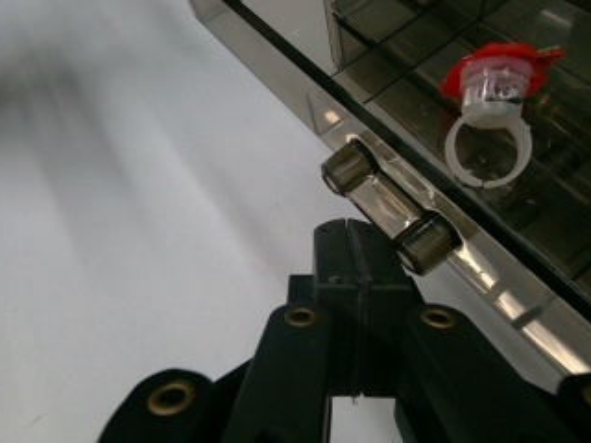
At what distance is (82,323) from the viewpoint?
0.630 ft

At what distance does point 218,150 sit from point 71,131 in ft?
0.34

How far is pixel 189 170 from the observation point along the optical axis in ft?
0.71

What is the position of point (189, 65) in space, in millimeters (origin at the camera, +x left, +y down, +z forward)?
(66, -98, 253)

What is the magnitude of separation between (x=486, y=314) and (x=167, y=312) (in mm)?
137

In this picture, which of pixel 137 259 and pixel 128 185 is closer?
pixel 137 259

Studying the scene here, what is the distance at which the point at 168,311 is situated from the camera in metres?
0.18

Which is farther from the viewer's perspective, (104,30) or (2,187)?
(104,30)

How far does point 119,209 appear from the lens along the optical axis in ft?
0.71

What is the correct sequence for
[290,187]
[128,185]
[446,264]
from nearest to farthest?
1. [446,264]
2. [290,187]
3. [128,185]

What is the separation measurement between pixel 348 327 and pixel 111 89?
249mm

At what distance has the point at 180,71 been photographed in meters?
0.25

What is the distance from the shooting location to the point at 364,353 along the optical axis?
0.07 metres

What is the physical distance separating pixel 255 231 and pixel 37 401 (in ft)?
0.40

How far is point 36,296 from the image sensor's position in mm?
204

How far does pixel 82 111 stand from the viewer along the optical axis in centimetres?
25.6

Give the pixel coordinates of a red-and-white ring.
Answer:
[494, 102]

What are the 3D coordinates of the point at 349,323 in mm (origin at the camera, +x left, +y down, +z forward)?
(-10, 18, 72)
